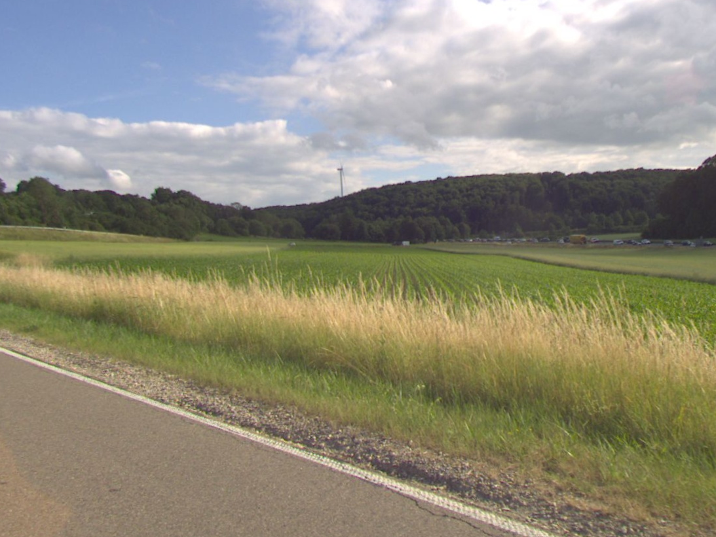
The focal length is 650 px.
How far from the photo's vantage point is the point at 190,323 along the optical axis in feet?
37.2

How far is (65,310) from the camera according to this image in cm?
1500

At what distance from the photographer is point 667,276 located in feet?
206

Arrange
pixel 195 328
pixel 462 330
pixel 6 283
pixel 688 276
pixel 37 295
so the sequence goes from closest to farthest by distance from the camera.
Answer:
pixel 462 330
pixel 195 328
pixel 37 295
pixel 6 283
pixel 688 276

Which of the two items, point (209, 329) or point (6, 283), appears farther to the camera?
point (6, 283)

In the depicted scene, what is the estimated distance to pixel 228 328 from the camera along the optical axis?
10371 millimetres

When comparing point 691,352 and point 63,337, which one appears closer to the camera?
point 63,337

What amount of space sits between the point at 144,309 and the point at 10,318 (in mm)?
3612

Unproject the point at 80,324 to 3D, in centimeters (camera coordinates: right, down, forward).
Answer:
(-516, 99, 1296)

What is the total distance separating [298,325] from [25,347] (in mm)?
4192

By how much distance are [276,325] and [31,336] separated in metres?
4.88

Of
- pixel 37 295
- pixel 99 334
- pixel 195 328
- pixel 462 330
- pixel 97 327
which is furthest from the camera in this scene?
pixel 37 295

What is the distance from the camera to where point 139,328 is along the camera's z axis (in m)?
12.1

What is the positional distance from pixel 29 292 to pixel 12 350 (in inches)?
272

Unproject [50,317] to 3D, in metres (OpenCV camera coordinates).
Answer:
(-5.98, 0.92, 13.59)

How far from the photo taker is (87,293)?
1403cm

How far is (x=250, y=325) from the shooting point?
979 cm

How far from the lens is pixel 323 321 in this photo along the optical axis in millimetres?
9244

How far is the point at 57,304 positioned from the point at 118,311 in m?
3.25

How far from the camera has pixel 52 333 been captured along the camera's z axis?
11675 millimetres

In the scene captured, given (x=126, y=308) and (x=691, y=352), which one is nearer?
(x=126, y=308)

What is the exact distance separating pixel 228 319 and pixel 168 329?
3.81 ft

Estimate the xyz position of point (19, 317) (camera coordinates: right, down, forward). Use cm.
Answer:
(-658, 91, 1362)
